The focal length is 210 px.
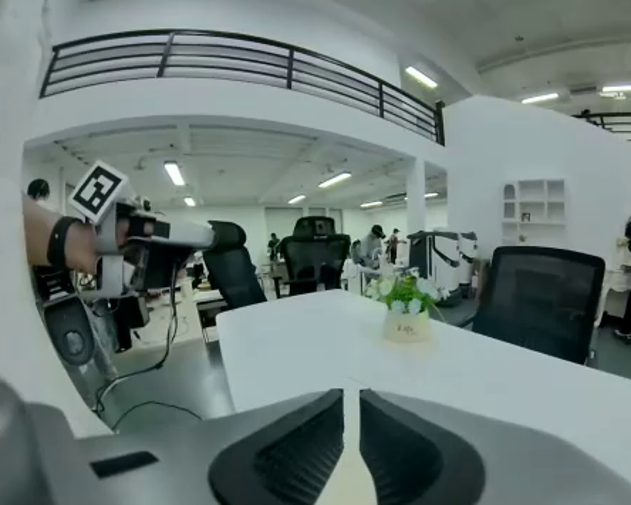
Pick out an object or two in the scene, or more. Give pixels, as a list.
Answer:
- cream page [346, 504]

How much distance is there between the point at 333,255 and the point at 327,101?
221.4 cm

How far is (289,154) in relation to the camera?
3875 mm

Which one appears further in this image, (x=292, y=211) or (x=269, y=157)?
(x=292, y=211)

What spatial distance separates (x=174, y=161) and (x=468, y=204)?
4873 mm

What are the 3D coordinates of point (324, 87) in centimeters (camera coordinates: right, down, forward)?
(5.9, -240.9, 279.5)

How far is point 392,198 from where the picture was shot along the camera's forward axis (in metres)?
5.411

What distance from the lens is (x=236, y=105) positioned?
84.74 inches

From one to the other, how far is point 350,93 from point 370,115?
58.2cm

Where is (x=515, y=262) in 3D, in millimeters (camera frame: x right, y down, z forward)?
(856, 15, 688)

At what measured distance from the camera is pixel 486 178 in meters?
2.876

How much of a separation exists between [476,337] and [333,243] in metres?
1.241

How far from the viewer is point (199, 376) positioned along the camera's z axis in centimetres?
156.1

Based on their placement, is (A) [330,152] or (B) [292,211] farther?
(B) [292,211]

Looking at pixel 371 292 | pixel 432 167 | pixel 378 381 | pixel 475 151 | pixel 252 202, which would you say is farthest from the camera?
pixel 252 202

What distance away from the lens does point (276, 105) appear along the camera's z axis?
232.7cm

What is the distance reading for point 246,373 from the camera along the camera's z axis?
0.421m

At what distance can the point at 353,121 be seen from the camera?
2.756 metres
